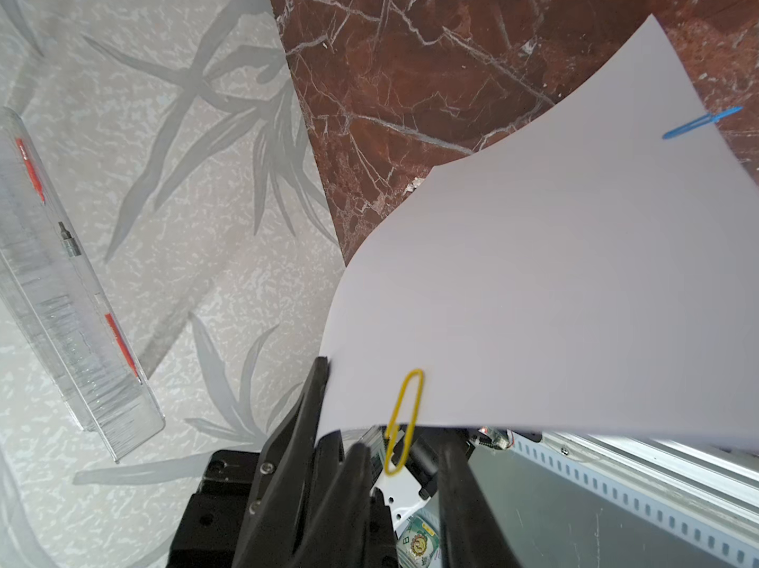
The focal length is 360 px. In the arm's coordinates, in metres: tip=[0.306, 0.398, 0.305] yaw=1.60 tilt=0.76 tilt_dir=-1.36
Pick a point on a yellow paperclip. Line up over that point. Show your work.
Yellow paperclip: pixel (419, 373)
Where the gripper would land: (665, 161)
Gap right in the picture ≈ -0.017 m
Gap up in the picture ≈ -0.005 m
Picture right, in the arm's axes = (cos(yaw), sin(yaw)) = (cos(1.60), sin(1.60)) = (-0.029, 1.000)
Picture up, in the arm's axes = (-sin(yaw), cos(yaw)) = (-1.000, -0.029)
Move = gap right · picture right + gap up · picture up = -0.017 · (-0.029, 1.000) + (-0.005) · (-1.000, -0.029) = (0.005, -0.017) m
New position = tip + move = (0.306, 0.398) + (0.005, -0.017) = (0.311, 0.381) m
Length of the move = √(0.005² + (-0.017)²) = 0.018 m
Lined up already (within 0.02 m)? 0.018 < 0.02, so yes
